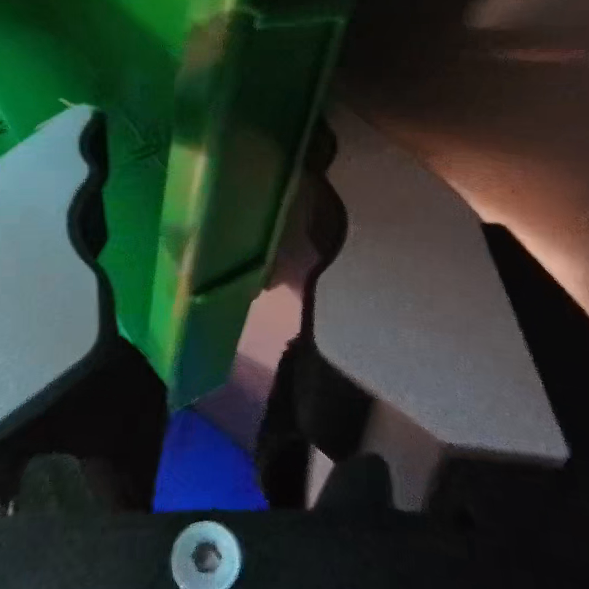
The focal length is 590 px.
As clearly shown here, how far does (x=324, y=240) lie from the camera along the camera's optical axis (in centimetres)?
10.1

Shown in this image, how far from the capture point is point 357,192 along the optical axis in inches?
3.88

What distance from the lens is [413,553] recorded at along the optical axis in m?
0.058

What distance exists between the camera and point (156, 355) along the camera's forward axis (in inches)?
6.56

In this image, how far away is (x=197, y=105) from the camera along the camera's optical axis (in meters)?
0.096

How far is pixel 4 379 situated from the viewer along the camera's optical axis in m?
0.068

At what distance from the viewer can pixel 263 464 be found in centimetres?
26.1

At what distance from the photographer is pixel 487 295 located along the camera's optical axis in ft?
0.282

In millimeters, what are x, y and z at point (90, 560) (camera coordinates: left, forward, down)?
(18, 54, 21)

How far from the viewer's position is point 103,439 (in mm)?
80
